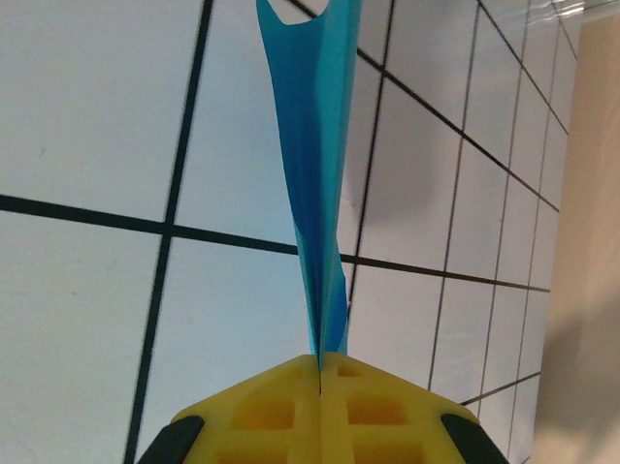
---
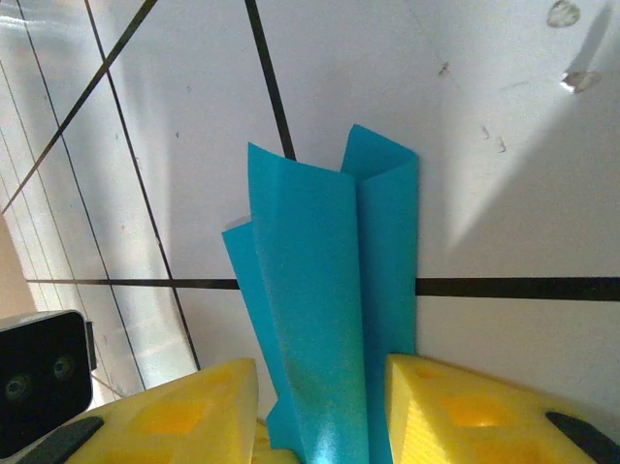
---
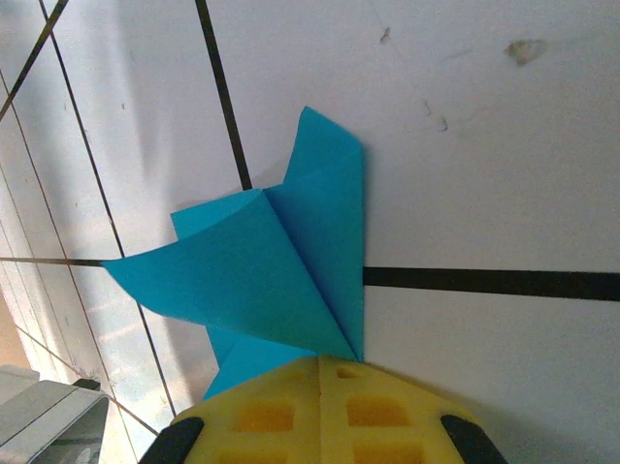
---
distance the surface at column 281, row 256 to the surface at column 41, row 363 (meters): 0.521
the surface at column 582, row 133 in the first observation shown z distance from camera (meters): 0.531
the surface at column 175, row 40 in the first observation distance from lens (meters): 0.122
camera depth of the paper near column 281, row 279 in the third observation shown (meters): 0.081
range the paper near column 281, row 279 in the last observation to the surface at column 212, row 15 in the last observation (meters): 0.061
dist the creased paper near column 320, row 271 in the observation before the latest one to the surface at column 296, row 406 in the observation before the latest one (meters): 0.037
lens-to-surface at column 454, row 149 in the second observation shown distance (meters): 0.070
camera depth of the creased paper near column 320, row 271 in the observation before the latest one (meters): 0.077
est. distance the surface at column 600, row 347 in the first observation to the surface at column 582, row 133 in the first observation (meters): 0.290
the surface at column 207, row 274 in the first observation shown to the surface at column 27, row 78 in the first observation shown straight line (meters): 0.075
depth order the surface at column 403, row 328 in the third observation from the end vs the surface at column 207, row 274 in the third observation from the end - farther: surface at column 403, row 328 in the third observation from the end
